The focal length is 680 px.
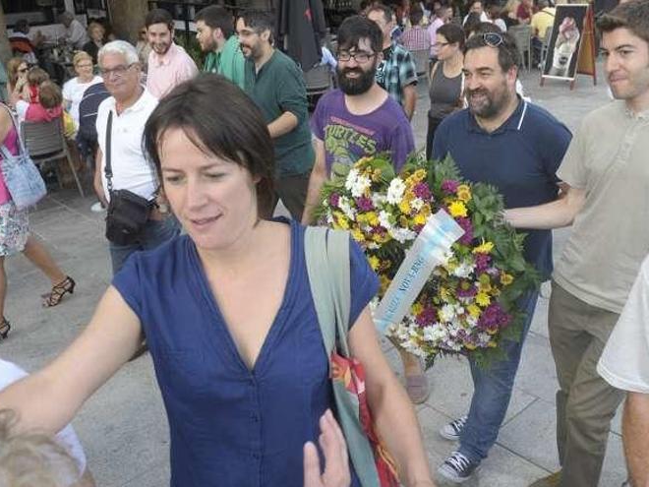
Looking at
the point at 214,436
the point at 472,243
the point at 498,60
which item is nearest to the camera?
the point at 214,436

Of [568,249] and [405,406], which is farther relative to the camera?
[568,249]

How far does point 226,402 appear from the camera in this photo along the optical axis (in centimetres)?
160

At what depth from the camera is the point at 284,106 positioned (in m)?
5.13

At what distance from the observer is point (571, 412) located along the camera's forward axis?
2748mm

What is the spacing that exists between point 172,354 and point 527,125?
208 cm

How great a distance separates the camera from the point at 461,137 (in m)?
3.24

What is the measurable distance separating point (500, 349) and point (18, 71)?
316 inches

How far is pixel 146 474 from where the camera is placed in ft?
11.7

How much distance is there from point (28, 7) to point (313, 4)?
10.6 metres

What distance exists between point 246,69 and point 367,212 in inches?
115

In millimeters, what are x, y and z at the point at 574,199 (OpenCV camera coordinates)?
(1062, -188, 2862)

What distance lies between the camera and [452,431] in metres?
3.63

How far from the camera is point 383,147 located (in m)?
4.04

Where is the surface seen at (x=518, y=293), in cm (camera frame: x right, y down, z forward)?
(80, 21, 277)

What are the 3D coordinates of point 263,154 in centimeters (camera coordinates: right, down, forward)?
(-15, -22, 168)

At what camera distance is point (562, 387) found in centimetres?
310

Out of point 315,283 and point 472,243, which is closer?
point 315,283

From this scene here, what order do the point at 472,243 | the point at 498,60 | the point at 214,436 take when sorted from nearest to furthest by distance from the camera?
the point at 214,436, the point at 472,243, the point at 498,60

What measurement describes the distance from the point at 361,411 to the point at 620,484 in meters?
2.13

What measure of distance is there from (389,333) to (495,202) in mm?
705

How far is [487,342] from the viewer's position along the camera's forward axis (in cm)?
278

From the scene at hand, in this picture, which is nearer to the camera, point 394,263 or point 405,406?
point 405,406
